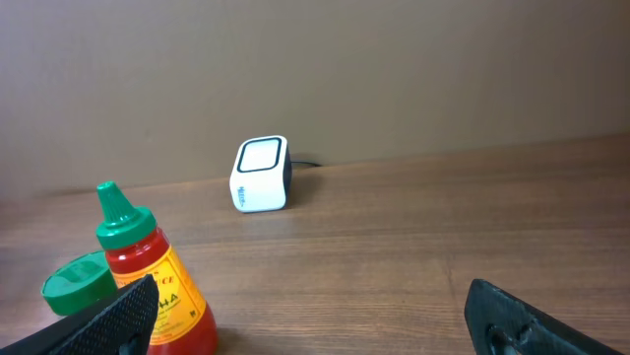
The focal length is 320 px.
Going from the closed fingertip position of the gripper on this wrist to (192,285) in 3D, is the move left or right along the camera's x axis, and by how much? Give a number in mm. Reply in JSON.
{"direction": "left", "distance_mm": 100}

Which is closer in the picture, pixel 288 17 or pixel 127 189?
pixel 288 17

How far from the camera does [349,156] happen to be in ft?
2.053

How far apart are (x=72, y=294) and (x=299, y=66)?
17.68 inches

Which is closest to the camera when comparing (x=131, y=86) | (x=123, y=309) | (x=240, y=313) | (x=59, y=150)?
(x=123, y=309)

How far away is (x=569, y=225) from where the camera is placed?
0.368 metres

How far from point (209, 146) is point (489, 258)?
53.3cm

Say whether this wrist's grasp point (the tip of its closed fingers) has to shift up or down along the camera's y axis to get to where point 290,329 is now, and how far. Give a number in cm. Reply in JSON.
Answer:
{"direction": "down", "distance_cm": 11.4}

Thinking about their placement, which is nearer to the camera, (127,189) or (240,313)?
(240,313)

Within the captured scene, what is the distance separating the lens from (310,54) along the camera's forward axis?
547 mm

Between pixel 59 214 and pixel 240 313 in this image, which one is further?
pixel 59 214

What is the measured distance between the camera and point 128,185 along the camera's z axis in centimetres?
73.5

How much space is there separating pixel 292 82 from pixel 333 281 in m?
0.363

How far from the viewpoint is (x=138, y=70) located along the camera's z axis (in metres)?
0.602

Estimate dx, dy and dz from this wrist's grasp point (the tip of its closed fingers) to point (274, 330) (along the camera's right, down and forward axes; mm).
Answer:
(-37, 116, 216)

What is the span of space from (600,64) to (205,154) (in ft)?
2.322

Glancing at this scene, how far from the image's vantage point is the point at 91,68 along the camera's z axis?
24.13 inches

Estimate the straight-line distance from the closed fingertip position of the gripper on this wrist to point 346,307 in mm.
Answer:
249

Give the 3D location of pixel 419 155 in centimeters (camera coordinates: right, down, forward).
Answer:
(20.5, -4.0, 60.5)

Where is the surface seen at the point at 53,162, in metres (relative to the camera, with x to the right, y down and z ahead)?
(-0.599, -0.033, 0.733)

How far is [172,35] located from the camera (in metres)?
0.563

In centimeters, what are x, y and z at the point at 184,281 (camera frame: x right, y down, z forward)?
(-10.2, 8.4, 25.5)

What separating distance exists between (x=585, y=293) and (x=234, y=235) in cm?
40.9

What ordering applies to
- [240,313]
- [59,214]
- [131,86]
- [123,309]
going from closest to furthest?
[123,309], [240,313], [131,86], [59,214]

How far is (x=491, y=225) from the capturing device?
0.392m

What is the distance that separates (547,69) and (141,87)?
71.9 cm

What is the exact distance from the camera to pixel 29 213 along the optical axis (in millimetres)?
705
